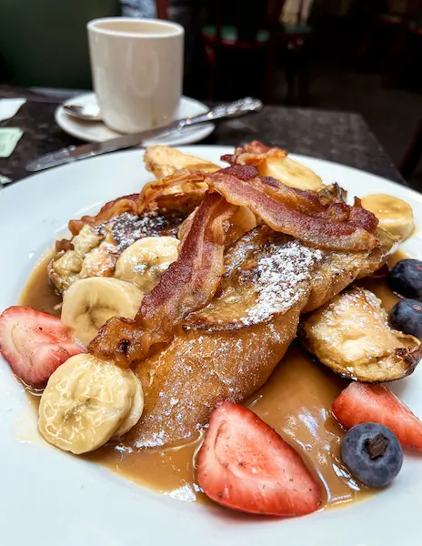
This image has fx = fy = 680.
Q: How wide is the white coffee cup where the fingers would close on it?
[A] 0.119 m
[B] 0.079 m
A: B
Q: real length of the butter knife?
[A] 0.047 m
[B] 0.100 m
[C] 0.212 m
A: C
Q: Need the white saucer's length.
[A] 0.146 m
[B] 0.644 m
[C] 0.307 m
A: A
